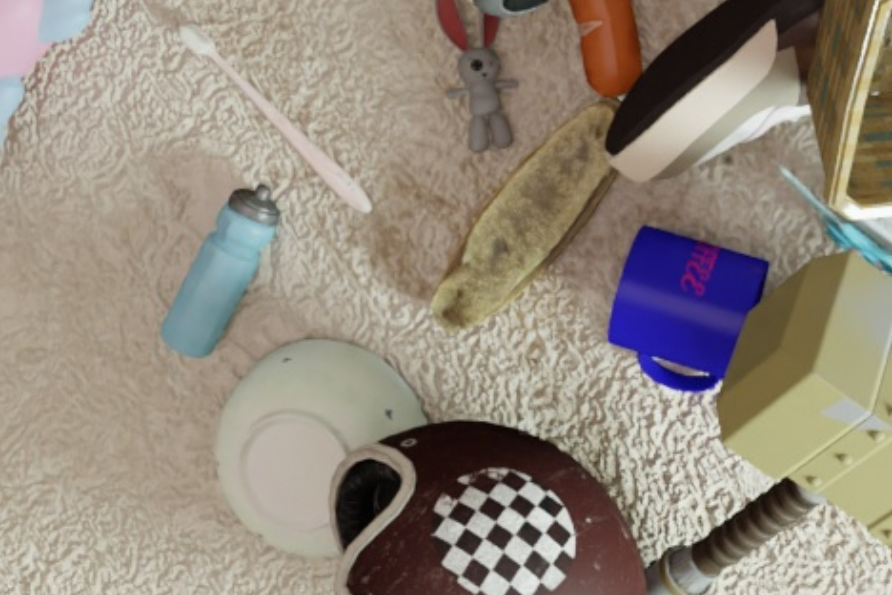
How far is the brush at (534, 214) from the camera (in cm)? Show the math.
Edge pixels: (616, 102), (432, 313)
Actual span parallel to the image plane ≈ 18.4 cm
Span in pixels = √((616 − 432)² + (313 − 102)²) = 280 px
Focal length ≈ 1750 px
Depth = focal length × actual span ÷ span in pixels = 1750 × 18.4 ÷ 280 = 115.0 cm
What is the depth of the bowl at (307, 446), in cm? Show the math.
Edge pixels: (374, 352), (250, 530)
Actual span parallel to the image plane ≈ 14.8 cm
Span in pixels = √((374 − 250)² + (530 − 352)²) = 217 px
Depth = focal length × actual span ÷ span in pixels = 1750 × 14.8 ÷ 217 = 119.4 cm
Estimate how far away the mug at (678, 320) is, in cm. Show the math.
Edge pixels: (705, 241), (660, 385)
Actual span parallel to the image plane ≈ 9.7 cm
Span in pixels = √((705 − 660)² + (385 − 241)²) = 151 px
Depth = focal length × actual span ÷ span in pixels = 1750 × 9.7 ÷ 151 = 112.4 cm
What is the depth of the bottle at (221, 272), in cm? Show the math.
Edge pixels: (266, 188), (179, 354)
Actual span parallel to the image plane ≈ 12.9 cm
Span in pixels = √((266 − 179)² + (354 − 188)²) = 187 px
Depth = focal length × actual span ÷ span in pixels = 1750 × 12.9 ÷ 187 = 120.7 cm
